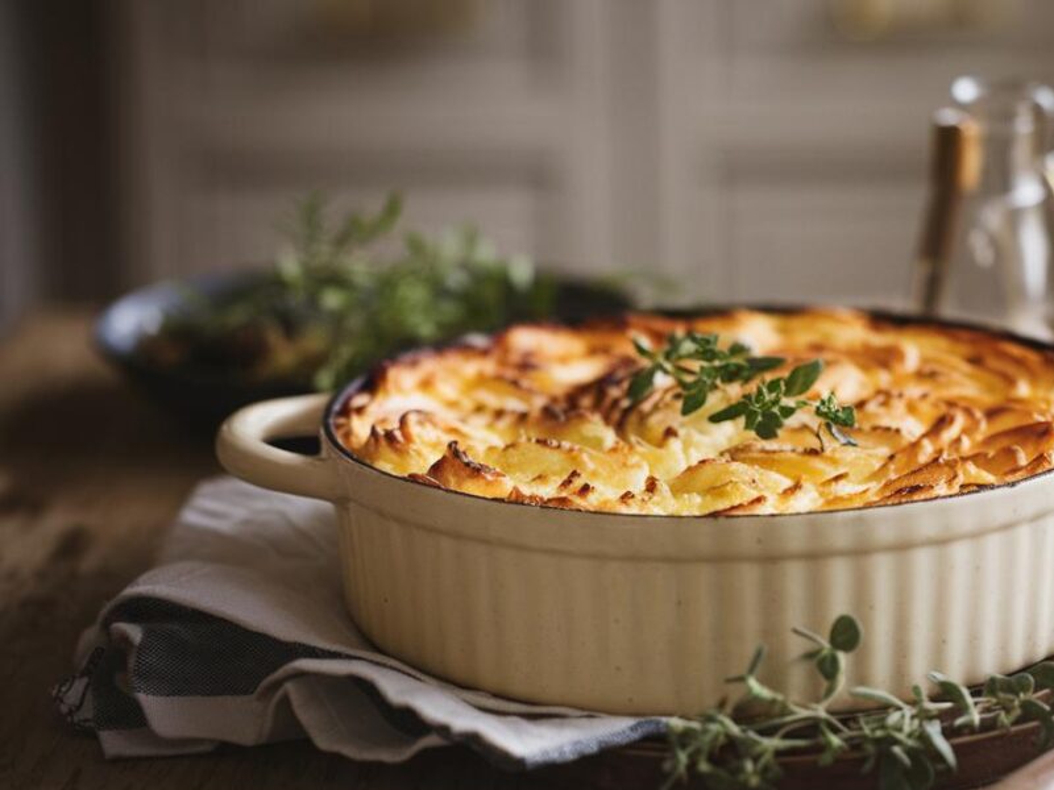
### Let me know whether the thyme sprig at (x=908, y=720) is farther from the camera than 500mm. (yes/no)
Yes.

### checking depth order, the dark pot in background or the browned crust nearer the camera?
browned crust

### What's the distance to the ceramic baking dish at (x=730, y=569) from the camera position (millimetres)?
708

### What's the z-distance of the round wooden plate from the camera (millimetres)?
705

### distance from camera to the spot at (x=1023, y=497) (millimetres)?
734

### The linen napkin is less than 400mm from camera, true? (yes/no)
No.

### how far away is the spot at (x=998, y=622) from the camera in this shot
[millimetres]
748

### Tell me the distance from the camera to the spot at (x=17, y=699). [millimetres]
792

